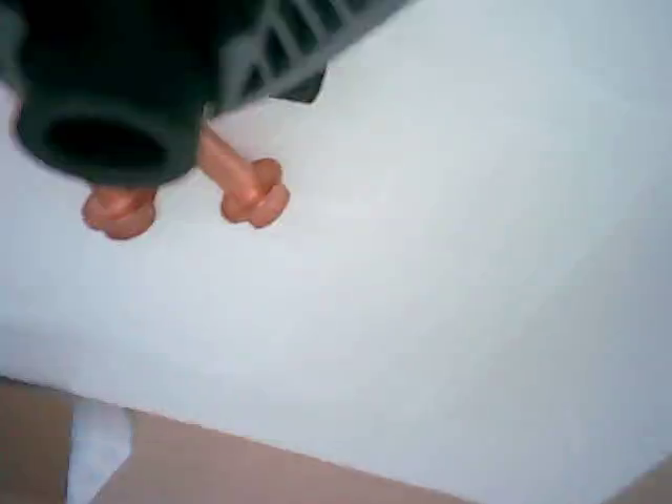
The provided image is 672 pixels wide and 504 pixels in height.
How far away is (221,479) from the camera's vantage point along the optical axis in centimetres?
21.2

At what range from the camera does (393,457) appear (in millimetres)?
210

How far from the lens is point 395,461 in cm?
21.0

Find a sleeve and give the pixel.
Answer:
[110, 126]
